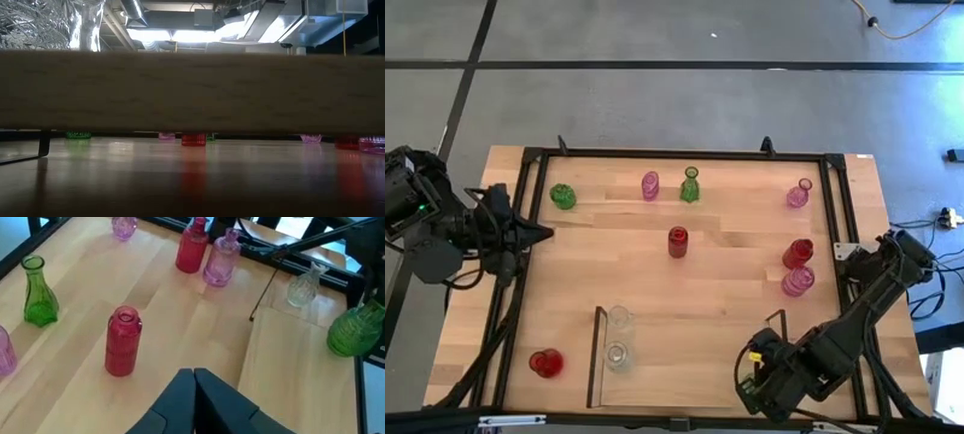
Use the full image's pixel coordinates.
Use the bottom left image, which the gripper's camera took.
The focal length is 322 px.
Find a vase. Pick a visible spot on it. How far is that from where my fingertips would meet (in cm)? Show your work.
Where the fingertips would meet: pixel (190, 381), depth ~ 11.0 cm
Vase: pixel (354, 330), depth ~ 53.3 cm
Forward = object depth - fingertip depth = 53.3 - 11.0 = 42.3 cm
Right of the fingertips ~ 31.5 cm
Down from the fingertips ~ -1.0 cm
Distance = sqrt(forward**2 + right**2 + down**2) = sqrt(42.3**2 + 31.5**2 + (-1.0)**2) = 52.7 cm
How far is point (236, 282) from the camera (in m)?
0.755
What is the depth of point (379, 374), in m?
1.777
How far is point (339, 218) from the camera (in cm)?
93.2
